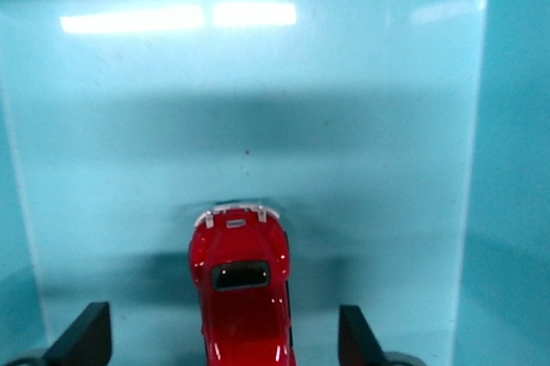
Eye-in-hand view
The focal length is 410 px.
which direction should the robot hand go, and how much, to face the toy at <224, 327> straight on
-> left 0.2 cm / down 0.7 cm
